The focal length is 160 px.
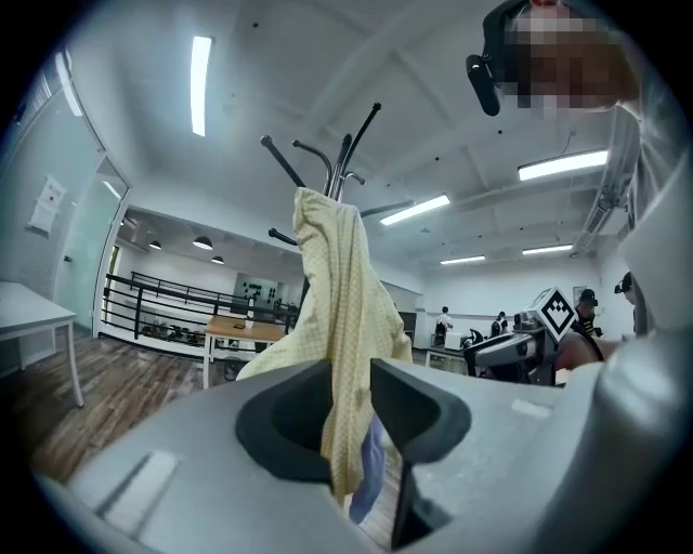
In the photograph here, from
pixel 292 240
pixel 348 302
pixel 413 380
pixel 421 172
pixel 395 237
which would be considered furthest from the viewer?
pixel 395 237

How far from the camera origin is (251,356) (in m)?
2.41

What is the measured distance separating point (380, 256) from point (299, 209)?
427.0 centimetres

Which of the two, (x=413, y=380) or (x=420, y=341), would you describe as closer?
(x=413, y=380)

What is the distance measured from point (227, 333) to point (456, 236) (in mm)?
4852

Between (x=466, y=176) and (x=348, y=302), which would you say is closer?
(x=348, y=302)

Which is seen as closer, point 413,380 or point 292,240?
point 413,380

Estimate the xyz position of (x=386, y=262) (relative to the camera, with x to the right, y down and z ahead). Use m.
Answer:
(1.057, -0.480, 4.462)

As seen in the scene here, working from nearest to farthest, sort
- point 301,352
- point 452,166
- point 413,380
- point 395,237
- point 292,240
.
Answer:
point 413,380 → point 301,352 → point 292,240 → point 452,166 → point 395,237

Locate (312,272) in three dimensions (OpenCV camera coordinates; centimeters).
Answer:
(-4.0, -0.8, 18.0)

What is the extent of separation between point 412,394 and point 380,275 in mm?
4324

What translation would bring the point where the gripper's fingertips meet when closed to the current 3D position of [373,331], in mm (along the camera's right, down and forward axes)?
(23, 12, 86)

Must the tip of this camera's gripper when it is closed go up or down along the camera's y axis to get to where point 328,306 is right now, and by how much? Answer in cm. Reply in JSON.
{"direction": "up", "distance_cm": 2.4}

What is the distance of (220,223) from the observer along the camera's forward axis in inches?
83.77

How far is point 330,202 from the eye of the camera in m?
0.23

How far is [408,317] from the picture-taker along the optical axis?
5.63 metres

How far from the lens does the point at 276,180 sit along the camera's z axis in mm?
2666

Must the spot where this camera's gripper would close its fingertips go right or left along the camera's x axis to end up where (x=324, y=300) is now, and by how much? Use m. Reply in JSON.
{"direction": "left", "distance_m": 0.033}

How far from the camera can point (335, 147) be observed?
2.19m

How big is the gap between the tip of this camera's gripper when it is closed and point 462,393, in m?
0.07

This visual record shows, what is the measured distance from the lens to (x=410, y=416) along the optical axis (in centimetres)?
6.5

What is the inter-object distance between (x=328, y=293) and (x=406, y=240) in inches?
181.87

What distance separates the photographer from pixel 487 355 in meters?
0.19

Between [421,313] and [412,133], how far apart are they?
521.7 centimetres

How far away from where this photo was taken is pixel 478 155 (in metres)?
1.67

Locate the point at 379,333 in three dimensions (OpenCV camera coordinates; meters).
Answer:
(0.041, 0.071, 0.204)

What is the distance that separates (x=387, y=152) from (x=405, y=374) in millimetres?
2982
